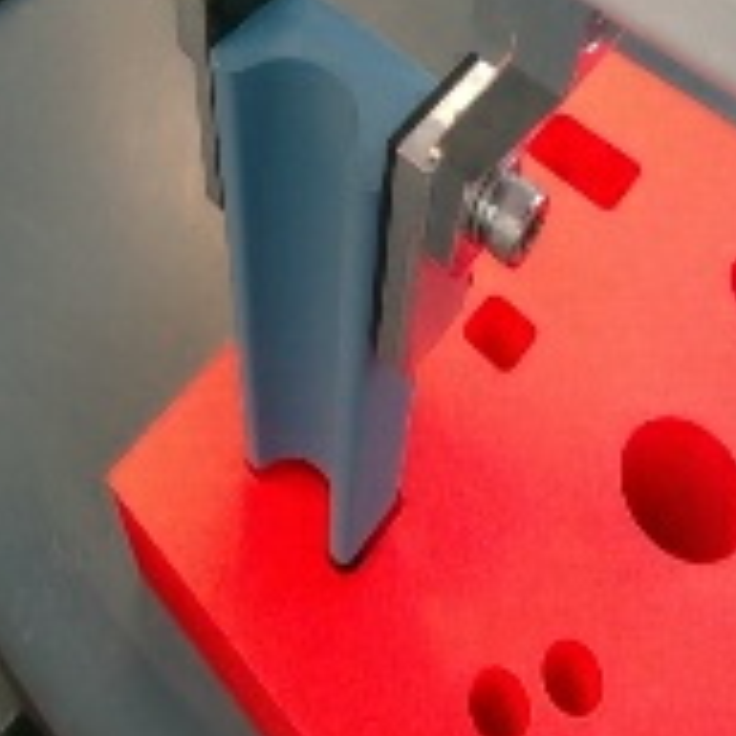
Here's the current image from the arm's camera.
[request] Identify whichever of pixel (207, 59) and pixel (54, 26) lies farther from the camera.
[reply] Pixel (54, 26)
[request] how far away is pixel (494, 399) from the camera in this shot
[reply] 226 mm
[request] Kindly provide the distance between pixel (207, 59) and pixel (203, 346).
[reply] 163 mm
